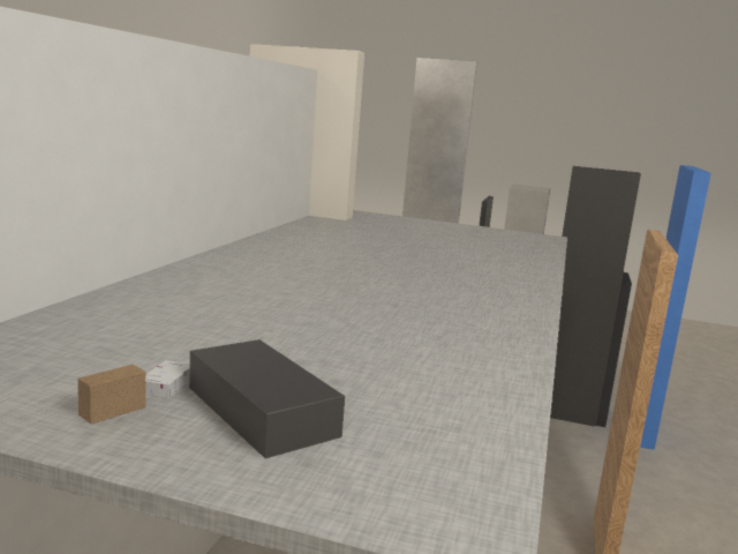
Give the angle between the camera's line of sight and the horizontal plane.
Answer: 14 deg.
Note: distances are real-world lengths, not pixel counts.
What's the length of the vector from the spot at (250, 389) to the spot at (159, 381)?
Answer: 16.4 centimeters.
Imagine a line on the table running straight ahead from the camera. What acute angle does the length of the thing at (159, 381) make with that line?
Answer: 10 deg.
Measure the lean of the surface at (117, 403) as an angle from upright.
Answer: 0 deg.
